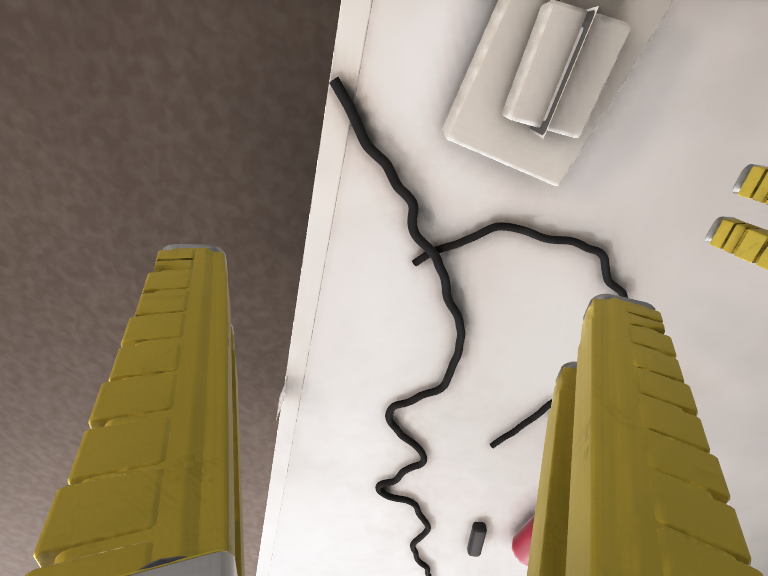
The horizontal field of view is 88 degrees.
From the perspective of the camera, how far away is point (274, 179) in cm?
122.8

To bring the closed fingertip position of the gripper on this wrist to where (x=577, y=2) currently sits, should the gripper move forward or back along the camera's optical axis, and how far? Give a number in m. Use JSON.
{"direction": "forward", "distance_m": 0.188}

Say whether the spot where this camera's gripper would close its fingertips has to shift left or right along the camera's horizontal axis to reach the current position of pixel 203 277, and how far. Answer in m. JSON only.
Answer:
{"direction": "left", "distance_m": 0.058}

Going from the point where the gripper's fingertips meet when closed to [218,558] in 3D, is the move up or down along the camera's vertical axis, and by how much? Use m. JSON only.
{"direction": "down", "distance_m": 0.023}

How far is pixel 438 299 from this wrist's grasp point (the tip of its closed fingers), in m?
0.409

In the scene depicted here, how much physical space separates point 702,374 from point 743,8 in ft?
1.527

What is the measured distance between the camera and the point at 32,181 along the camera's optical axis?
1.275m

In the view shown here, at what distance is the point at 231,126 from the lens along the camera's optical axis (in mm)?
1158

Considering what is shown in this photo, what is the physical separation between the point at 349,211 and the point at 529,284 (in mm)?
256

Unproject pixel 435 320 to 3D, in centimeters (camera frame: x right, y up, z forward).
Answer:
(7.3, -4.6, 56.7)

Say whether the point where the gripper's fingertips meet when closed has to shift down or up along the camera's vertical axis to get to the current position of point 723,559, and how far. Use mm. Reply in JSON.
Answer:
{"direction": "down", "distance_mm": 29}

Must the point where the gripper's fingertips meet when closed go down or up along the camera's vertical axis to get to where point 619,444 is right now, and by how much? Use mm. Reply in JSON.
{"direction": "down", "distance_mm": 19}

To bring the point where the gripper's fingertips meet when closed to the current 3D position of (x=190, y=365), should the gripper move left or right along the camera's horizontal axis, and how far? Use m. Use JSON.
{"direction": "left", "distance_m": 0.047}

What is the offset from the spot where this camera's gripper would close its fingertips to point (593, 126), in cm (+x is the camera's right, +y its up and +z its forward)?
(19.4, 16.6, 23.4)

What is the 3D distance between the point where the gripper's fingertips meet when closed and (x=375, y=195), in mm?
358

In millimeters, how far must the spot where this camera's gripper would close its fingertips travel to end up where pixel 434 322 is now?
429

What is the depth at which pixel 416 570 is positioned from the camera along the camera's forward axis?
35.86 inches

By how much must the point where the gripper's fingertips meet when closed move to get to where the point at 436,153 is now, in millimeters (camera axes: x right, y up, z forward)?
(53, 165, 307)

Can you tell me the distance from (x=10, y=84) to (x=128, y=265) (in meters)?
0.594

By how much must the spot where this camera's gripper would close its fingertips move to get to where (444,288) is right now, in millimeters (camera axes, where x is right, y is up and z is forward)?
(72, 11, 372)
